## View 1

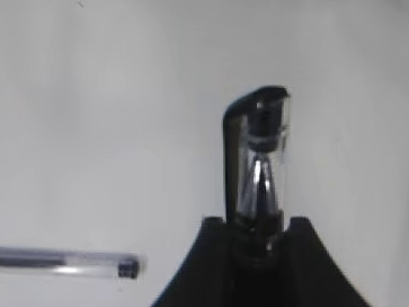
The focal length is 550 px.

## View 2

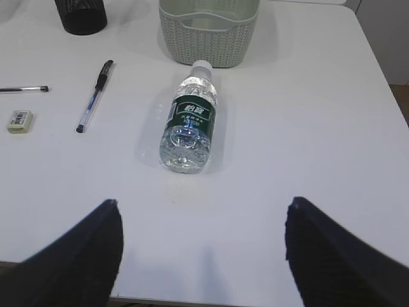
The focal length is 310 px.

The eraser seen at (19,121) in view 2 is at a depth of 16.4 inches.
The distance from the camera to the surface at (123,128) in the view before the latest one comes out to 11.1 inches.
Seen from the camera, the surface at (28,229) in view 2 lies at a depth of 13.3 inches.
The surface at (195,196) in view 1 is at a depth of 11.0 inches.
